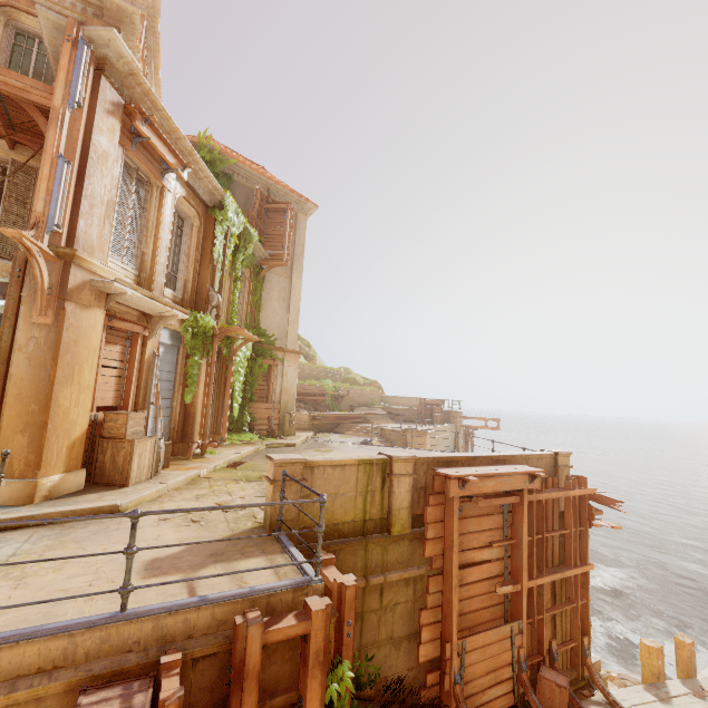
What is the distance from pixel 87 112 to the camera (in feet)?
23.5

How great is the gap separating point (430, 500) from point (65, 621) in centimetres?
581

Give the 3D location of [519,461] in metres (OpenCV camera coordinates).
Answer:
(4.09, 2.66, 8.86)

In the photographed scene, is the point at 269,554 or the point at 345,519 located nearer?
the point at 269,554

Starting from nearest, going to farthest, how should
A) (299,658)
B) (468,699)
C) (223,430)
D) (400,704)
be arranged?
(299,658) → (400,704) → (468,699) → (223,430)

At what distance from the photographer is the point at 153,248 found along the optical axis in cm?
976

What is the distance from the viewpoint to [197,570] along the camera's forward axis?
178 inches

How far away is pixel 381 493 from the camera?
23.0 feet

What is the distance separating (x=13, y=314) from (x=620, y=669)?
21.1m

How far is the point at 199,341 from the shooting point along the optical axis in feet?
38.6

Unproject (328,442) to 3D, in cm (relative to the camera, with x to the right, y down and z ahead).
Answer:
(-133, 453, 1834)

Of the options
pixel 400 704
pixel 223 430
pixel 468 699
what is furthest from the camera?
pixel 223 430

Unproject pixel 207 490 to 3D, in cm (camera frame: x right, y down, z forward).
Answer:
(-336, 313, 819)

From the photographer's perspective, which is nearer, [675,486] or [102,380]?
[102,380]

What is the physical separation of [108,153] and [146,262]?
9.00ft

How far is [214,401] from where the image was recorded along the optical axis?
1423cm

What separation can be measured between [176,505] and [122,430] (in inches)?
84.5

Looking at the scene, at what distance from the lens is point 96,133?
7263 mm

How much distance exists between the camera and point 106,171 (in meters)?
7.58

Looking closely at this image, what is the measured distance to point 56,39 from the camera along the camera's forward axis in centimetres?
716

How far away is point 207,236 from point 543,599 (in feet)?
46.5

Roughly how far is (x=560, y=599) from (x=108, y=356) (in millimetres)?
12453
